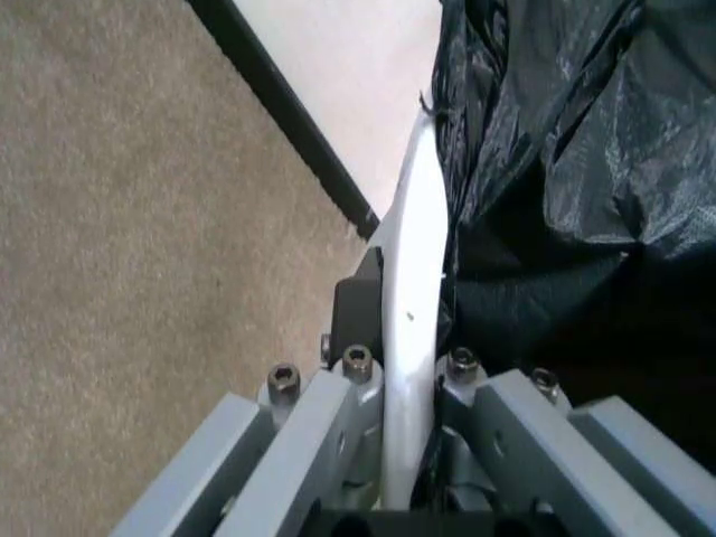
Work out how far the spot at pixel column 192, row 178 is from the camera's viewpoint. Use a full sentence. In camera coordinates, the spot at pixel column 192, row 178 has a depth of 424 millimetres.
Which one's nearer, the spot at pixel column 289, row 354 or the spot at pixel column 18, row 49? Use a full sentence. Comparing how far the spot at pixel column 289, row 354 and the spot at pixel column 18, row 49 are from the camera, the nearer is the spot at pixel column 18, row 49.
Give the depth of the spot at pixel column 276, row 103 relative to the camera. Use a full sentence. The distance between the lens and the spot at pixel column 276, row 103 is 498 millimetres.
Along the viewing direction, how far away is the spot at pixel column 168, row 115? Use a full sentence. In camera coordinates, the spot at pixel column 168, row 115 has a depth of 402 millimetres.
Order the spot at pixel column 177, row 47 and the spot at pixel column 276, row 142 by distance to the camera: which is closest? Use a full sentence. Comparing how far the spot at pixel column 177, row 47 and the spot at pixel column 276, row 142 are from the camera, the nearer is the spot at pixel column 177, row 47.
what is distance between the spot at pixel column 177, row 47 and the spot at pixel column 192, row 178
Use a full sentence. The direct distance between the spot at pixel column 177, row 47 and the spot at pixel column 192, row 178 works out to 112 millimetres.
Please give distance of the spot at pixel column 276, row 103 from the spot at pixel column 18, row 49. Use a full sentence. The spot at pixel column 276, row 103 and the spot at pixel column 18, row 49 sit about 264 millimetres from each other.
